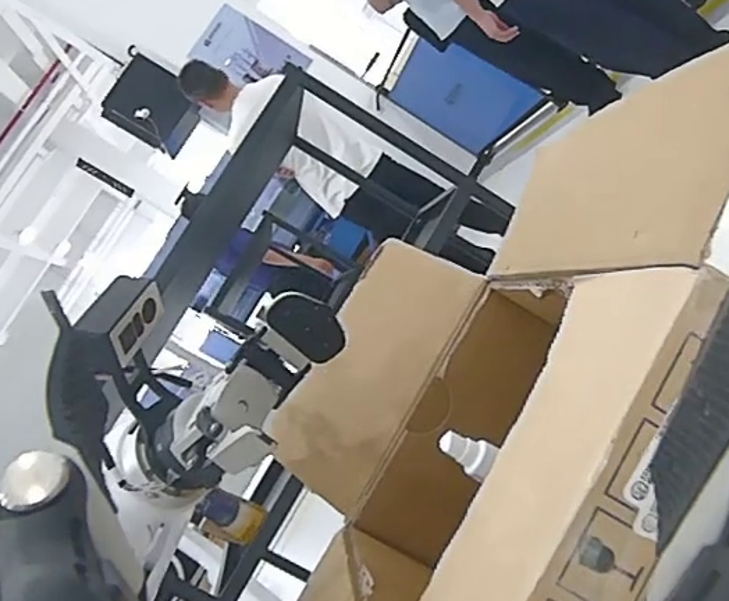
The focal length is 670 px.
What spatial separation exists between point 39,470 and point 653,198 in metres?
0.31

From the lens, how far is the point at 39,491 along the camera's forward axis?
0.08 meters

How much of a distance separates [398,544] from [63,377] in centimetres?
47.7

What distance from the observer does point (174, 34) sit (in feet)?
13.39

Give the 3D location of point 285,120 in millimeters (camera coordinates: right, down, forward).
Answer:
(-140, -281, 1108)

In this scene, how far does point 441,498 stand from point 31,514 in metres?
0.49

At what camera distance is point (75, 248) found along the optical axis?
599.1 centimetres

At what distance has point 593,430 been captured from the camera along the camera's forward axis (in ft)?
0.91

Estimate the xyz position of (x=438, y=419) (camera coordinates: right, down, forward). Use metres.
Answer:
(0.055, 0.101, 0.545)

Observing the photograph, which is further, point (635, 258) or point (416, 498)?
point (416, 498)

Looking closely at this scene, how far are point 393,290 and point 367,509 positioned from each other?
171 mm

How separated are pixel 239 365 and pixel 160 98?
404.4 centimetres

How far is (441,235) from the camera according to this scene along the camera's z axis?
107.0 centimetres

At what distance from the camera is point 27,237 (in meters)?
5.97

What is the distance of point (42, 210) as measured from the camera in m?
5.94

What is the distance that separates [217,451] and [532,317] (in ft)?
0.85

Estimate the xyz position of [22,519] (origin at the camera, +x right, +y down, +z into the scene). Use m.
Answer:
(-0.039, 0.025, 0.082)

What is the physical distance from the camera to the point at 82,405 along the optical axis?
103 mm

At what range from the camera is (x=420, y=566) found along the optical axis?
507 mm
